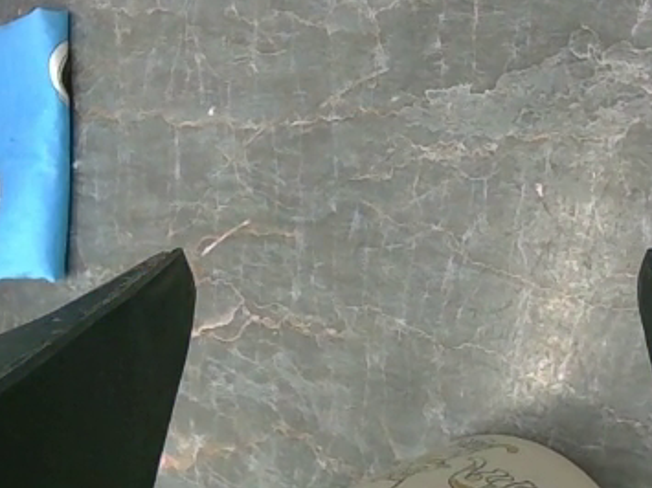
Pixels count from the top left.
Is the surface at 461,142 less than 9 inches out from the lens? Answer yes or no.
No.
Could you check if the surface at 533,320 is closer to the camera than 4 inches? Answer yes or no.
No.
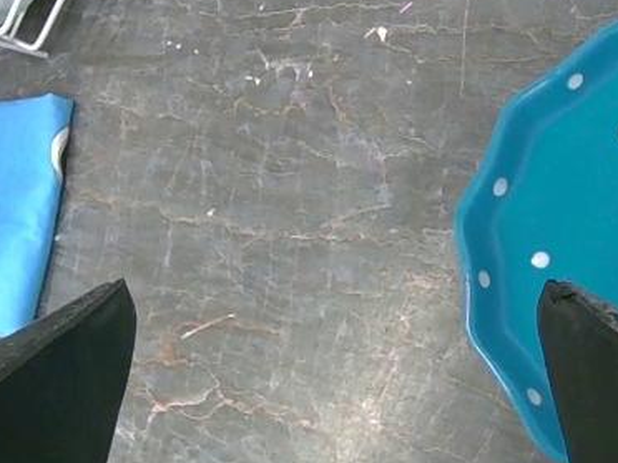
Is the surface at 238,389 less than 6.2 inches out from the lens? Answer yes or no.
No.
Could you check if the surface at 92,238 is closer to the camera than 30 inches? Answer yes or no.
Yes.
